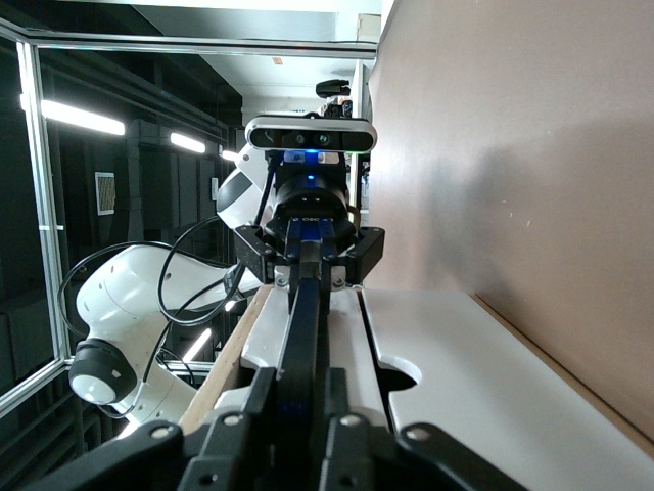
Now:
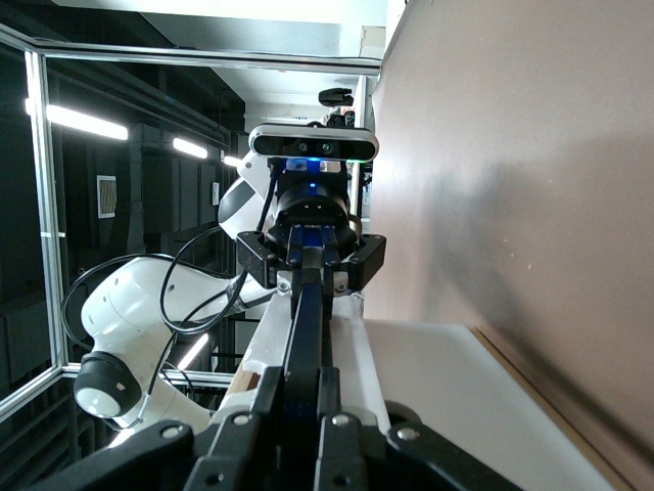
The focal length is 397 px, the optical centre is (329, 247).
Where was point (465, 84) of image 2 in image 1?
[460, 52]
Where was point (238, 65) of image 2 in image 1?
[233, 52]
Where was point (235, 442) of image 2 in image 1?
on the gripper
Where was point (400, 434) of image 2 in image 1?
on the gripper
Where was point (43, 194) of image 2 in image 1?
[39, 188]
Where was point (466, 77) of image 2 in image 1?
[461, 45]
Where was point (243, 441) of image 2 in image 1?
on the gripper
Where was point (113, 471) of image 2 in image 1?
on the gripper
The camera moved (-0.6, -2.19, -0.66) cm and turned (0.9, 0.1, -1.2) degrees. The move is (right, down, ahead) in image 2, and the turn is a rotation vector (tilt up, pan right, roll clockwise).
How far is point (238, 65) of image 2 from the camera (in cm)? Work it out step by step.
In image 1: (233, 52)
Lens distortion: small
Without the rotation = (233, 52) rotated by (-0.9, -0.1, 1.2) degrees = (237, 58)
Disparity in y = 58 - 65 = -7 px, too small to triangulate
Depth ≈ 130.5 cm
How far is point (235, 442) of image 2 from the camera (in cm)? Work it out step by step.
In image 1: it moves with the camera, so can't triangulate
Depth ≈ 10.6 cm
